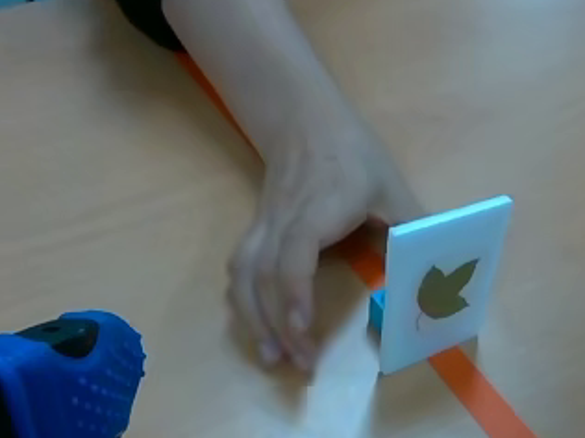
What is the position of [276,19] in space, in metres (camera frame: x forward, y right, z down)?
(0.450, -0.008, -0.117)

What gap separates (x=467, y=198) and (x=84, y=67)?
28.5cm

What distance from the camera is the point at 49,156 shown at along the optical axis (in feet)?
1.554

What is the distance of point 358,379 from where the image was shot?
35.0cm

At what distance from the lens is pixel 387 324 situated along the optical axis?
328 millimetres

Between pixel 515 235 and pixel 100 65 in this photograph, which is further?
pixel 100 65

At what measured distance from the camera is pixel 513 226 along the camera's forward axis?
16.71 inches

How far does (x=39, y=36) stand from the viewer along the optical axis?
1.874ft

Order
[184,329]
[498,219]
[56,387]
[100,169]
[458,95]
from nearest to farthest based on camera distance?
[56,387]
[498,219]
[184,329]
[100,169]
[458,95]

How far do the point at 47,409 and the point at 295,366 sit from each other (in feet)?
0.891

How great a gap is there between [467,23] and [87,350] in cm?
54.4

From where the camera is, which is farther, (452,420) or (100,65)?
(100,65)

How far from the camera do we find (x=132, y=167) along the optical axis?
46.6cm

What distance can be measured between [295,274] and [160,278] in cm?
8.8

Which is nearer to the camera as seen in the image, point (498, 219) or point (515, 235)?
point (498, 219)

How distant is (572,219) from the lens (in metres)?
0.428

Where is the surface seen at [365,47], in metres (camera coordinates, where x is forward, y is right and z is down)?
(0.562, 0.056, -0.128)

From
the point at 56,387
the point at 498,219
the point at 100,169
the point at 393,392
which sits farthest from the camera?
the point at 100,169

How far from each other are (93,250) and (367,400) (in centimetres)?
17.7

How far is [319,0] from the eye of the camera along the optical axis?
60.8 cm

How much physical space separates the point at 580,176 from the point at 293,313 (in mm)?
225

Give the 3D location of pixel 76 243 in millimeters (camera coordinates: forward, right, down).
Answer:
(420, -119, 14)

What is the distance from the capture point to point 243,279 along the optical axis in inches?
14.55
